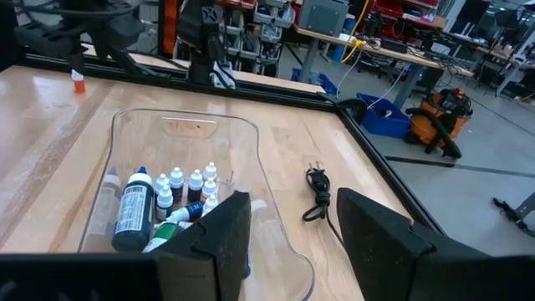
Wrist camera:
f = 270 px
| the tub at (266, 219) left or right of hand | left |
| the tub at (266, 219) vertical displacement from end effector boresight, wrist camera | down: 0.156 m |
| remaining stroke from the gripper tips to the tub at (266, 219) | 0.215 m |
